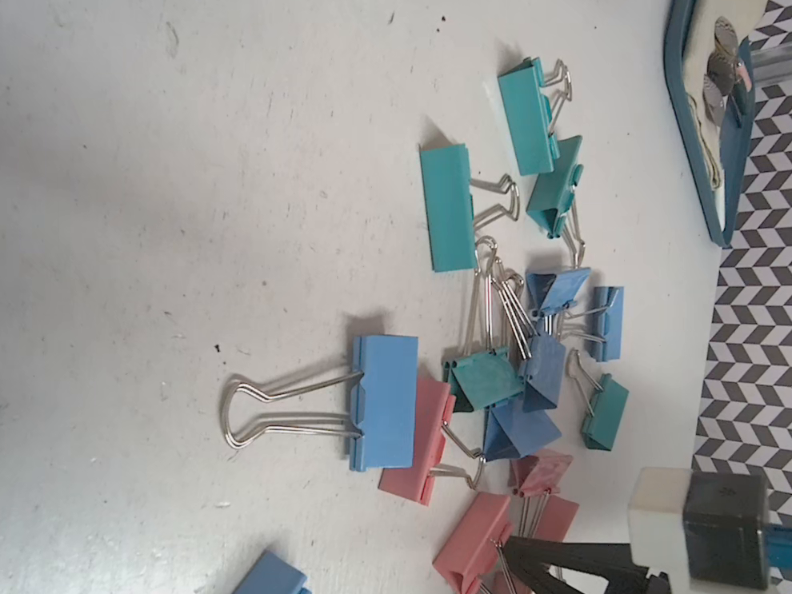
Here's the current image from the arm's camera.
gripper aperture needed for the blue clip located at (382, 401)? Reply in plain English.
In reality, the blue clip located at (382, 401) is 28 millimetres wide.
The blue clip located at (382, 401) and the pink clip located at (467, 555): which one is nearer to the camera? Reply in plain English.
Between the blue clip located at (382, 401) and the pink clip located at (467, 555), the one more in the foreground is the blue clip.
